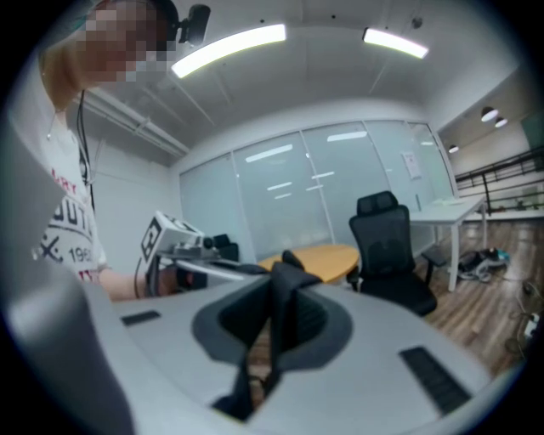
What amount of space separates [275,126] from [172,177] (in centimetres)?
195.3

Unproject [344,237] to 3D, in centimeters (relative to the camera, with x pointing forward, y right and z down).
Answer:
(150.9, 89.9, 29.6)

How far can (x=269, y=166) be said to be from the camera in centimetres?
167.7

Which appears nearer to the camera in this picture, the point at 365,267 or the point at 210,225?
the point at 365,267

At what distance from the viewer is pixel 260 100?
5.761 feet

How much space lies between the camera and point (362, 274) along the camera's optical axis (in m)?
0.885

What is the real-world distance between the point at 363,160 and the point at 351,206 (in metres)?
0.697

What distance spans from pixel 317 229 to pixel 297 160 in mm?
953

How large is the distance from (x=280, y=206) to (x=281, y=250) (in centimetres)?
56.3

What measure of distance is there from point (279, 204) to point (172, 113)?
7.455 feet

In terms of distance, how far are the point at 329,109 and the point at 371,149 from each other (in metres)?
0.916

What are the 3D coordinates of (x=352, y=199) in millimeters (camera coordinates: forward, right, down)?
(1515, 1014, -197)

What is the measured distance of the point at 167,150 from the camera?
160.8cm

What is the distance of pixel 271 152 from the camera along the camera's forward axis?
168.5 centimetres

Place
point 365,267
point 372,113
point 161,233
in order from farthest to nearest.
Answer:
1. point 372,113
2. point 365,267
3. point 161,233

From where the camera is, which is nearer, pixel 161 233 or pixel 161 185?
pixel 161 233

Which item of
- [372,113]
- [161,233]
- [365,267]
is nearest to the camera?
[161,233]

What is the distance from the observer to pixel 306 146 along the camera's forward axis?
5.331 ft

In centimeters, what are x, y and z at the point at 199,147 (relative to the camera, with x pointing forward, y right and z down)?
(185.1, -127.3, -113.8)

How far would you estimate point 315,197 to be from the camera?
5.173ft

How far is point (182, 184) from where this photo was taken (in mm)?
1865

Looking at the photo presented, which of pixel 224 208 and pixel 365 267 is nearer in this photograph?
pixel 365 267

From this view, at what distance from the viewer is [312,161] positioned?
160.6 centimetres
